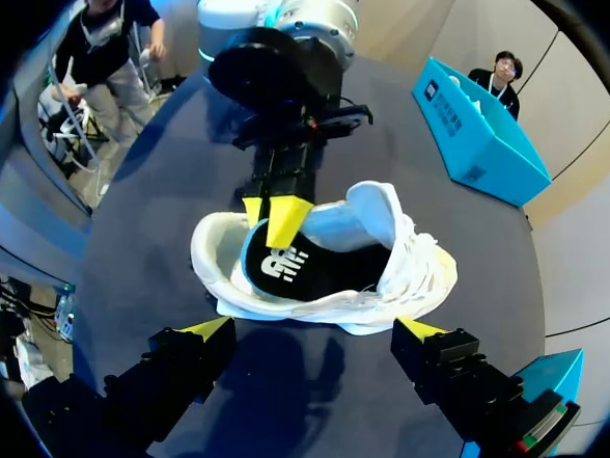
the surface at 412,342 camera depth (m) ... 0.08
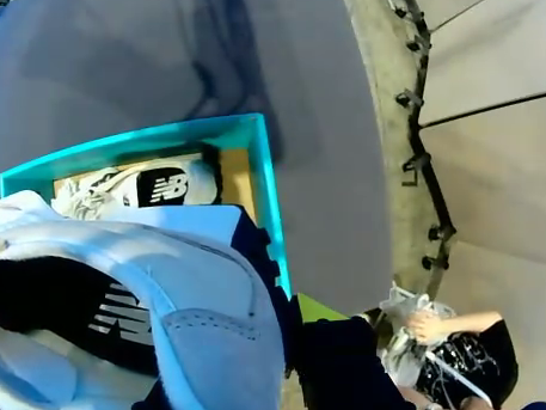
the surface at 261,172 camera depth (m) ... 0.28
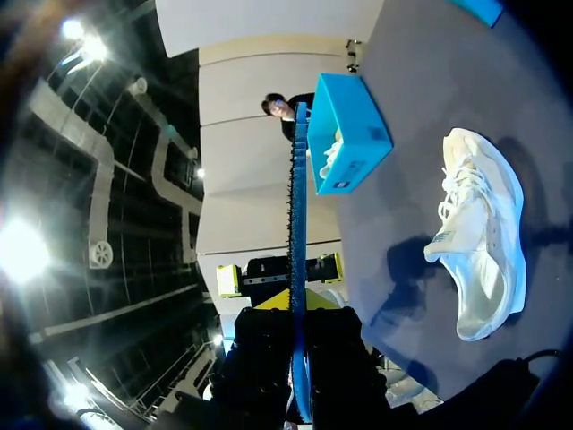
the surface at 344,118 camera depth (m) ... 0.42
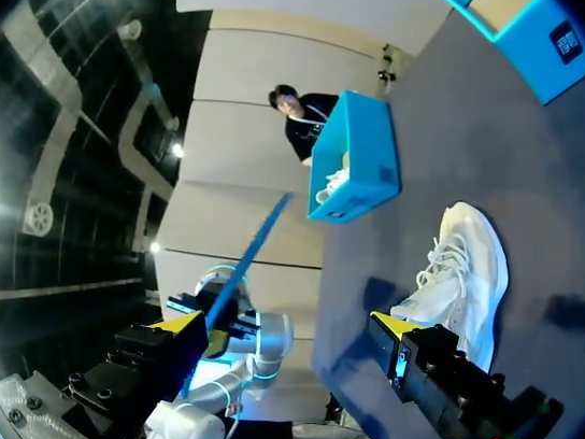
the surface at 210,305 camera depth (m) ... 0.29
